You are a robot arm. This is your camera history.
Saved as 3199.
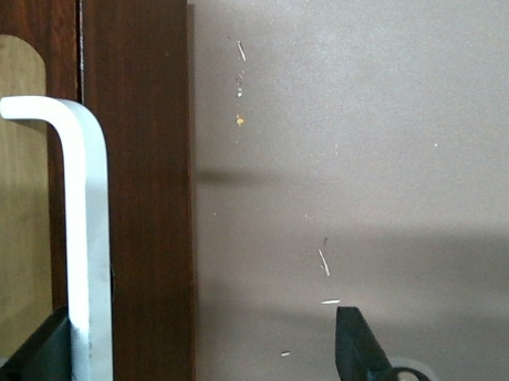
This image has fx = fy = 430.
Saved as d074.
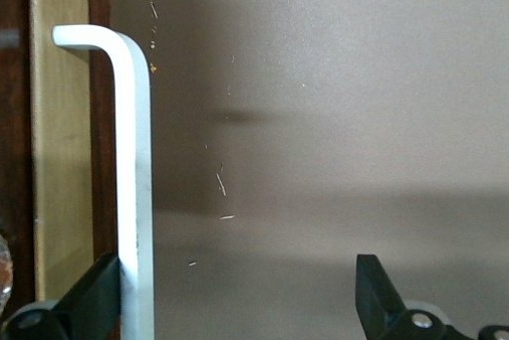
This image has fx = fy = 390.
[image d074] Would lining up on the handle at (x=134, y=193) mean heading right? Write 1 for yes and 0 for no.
0

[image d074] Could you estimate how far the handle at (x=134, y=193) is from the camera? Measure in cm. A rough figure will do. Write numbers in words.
fourteen centimetres

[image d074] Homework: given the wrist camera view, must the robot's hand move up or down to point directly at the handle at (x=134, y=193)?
up

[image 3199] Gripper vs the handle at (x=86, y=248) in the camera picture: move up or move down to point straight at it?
up

